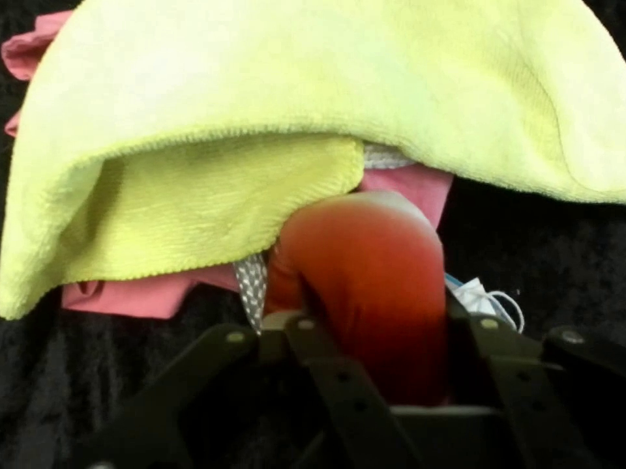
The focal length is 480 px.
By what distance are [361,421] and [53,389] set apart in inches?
6.67

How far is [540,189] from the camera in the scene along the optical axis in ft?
0.692

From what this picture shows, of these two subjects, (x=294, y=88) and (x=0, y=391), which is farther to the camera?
(x=0, y=391)

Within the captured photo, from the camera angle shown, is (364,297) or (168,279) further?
(168,279)

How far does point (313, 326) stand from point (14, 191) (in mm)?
112

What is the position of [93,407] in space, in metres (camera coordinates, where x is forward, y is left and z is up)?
(0.199, 0.094, -0.074)

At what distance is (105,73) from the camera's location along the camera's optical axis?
0.157 metres

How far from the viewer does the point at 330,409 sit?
8.6cm

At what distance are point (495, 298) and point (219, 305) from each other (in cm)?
12.0

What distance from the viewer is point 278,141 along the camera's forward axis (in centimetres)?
17.4

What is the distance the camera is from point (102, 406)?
92 millimetres

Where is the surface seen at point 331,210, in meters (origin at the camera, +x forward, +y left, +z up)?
(0.151, -0.006, 0.008)

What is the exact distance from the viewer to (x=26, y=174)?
5.98 inches

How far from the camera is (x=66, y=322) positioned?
0.205m

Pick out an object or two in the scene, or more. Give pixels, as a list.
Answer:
- grey patterned strip [253, 283]

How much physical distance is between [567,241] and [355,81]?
0.152 meters

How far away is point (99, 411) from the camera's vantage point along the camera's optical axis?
9.0 cm

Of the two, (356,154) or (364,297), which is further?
(356,154)
